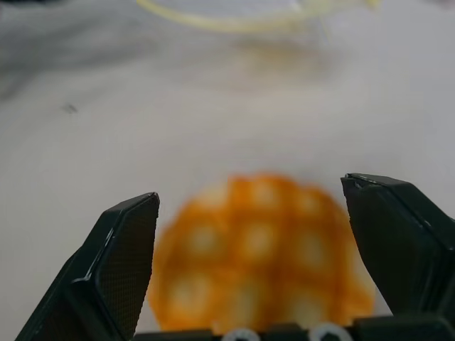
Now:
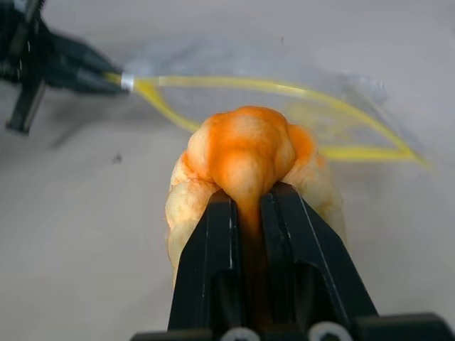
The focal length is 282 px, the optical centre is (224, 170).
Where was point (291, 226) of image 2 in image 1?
on the gripper
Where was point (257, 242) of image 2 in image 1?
on the gripper
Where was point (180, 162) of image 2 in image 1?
moved
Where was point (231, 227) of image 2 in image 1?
on the gripper
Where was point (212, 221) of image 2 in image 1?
on the gripper
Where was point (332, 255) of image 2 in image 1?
on the gripper
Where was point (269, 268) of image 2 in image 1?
on the gripper
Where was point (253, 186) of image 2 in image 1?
out of view
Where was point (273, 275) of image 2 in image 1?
on the gripper
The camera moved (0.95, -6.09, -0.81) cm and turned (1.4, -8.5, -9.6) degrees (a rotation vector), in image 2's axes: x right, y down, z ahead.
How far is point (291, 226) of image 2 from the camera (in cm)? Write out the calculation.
In image 1: it moves with the camera, so can't triangulate
Depth by eye ~ 6.6 cm
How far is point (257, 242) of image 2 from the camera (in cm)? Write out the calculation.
In image 1: it moves with the camera, so can't triangulate
Depth by eye ~ 7.2 cm
